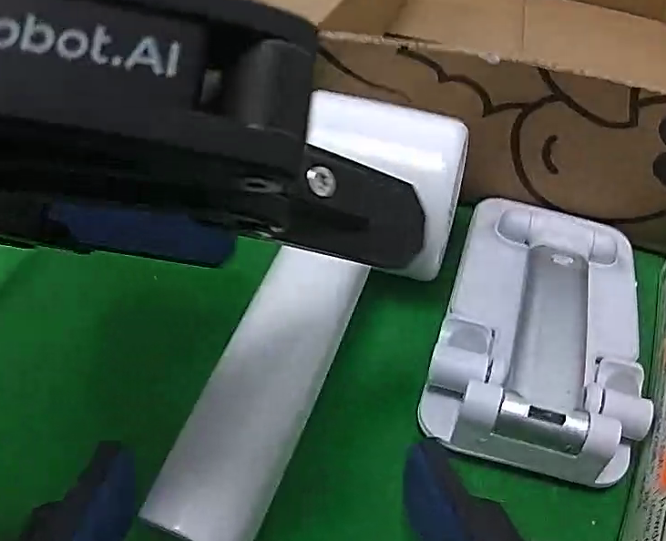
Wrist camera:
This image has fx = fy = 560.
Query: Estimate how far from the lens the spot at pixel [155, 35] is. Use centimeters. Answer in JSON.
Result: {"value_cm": 5.4}
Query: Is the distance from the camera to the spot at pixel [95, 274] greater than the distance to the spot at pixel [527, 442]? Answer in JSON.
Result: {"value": true}
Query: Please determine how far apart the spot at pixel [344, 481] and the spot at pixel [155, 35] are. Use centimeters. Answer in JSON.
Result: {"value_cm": 12.4}
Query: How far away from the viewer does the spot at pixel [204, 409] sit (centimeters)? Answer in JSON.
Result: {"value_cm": 13.3}
